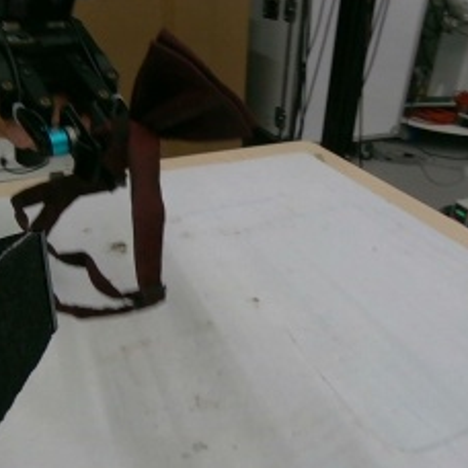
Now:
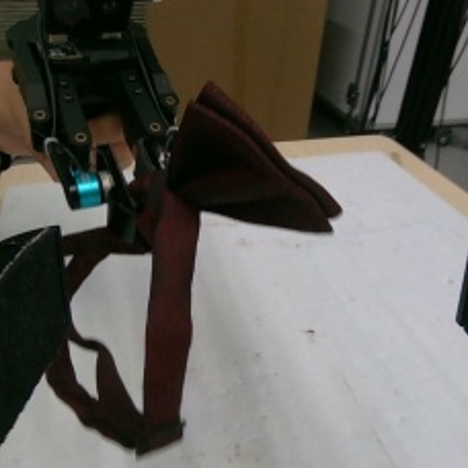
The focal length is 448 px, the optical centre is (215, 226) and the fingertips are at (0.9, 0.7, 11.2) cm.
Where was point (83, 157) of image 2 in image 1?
[48, 117]
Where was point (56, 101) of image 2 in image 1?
[19, 75]
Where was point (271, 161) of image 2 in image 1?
[212, 82]
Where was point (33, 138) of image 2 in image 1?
out of view
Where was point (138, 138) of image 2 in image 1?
[91, 102]
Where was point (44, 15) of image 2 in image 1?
[1, 5]
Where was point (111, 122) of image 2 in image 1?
[60, 99]
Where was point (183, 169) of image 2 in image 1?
[144, 101]
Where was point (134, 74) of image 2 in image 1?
[79, 56]
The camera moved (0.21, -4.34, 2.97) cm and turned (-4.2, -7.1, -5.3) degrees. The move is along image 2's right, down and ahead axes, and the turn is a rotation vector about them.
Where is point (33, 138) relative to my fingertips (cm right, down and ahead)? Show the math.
Same point in image 1: out of view, so can't triangulate
Estimated depth ≈ 19.8 cm
Right of the camera = (x - centre x) × depth / focal length = (33 - 215) × 19.8 / 448 = -8.0 cm
Down from the camera = (y - centre y) × depth / focal length = (138 - 226) × 19.8 / 448 = -3.9 cm
From the fingertips = (right, down, depth) - fingertips = (-8.0, -3.9, 19.8) - (0.9, 0.7, 11.2) = (-8.9, -4.6, 8.6) cm
Would the fingertips close on that exact spot? no
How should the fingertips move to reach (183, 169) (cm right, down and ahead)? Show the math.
Same point in image 1: (144, 101)
Lens distortion: small
Corrected for the turn = (144, 101) rotated by (4.2, 7.1, 5.3) degrees = (213, 63)
Disparity in y = 63 - 169 = -106 px
Pixels from centre = 63 - 226 = -163 px
Depth = (focal length × move down - pixels from centre × move ahead) / disparity = (448 × (-4.34) - (-163) × 2.97) / (-106) = (-1944.32 - (-484.11)) / (-106) = -1460.21 / (-106) = 13.8 cm
Right of the camera = (x - centre x) × depth / focal length = (183 - 215) × 13.8 / 448 = -1.0 cm
Down from the camera = (y - centre y) × depth / focal length = (169 - 226) × 13.8 / 448 = -1.8 cm
From the fingertips = (right, down, depth) - fingertips = (-1.0, -1.8, 13.8) - (0.9, 0.7, 11.2) = (-1.9, -2.5, 2.6) cm
Would the fingertips close on that exact spot? no
